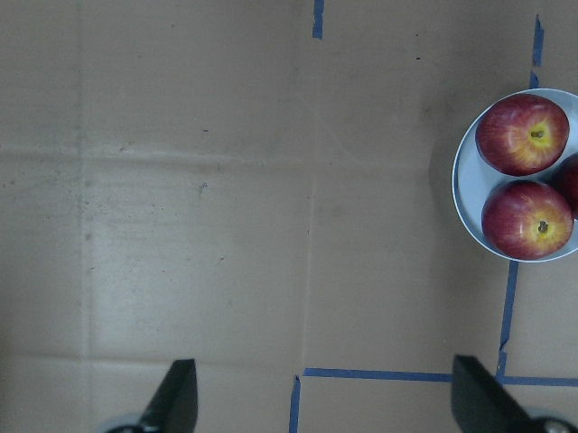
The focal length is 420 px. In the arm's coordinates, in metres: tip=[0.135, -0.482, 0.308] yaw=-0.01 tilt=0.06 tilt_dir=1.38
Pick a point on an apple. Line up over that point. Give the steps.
Apple: pixel (522, 131)
Going straight down, the gripper lands at: (300, 253)
Gap right in the image: about 0.205 m
Gap up in the image: about 0.119 m
Image right, in the arm's axes = (cos(yaw), sin(yaw)) = (cos(-0.01), sin(-0.01)) = (1.000, -0.010)
Image up, in the arm's axes = (-sin(yaw), cos(yaw)) = (0.010, 1.000)
Move = gap right * image right + gap up * image up = 0.205 * (1.000, -0.010) + 0.119 * (0.010, 1.000) = (0.206, 0.117) m
Target = tip + move = (0.135, -0.482) + (0.206, 0.117) = (0.341, -0.365) m
Distance to move = sqrt(0.206^2 + 0.117^2) = 0.237 m
Lined up before the move (within 0.02 m)? 0.237 >= 0.02, so no
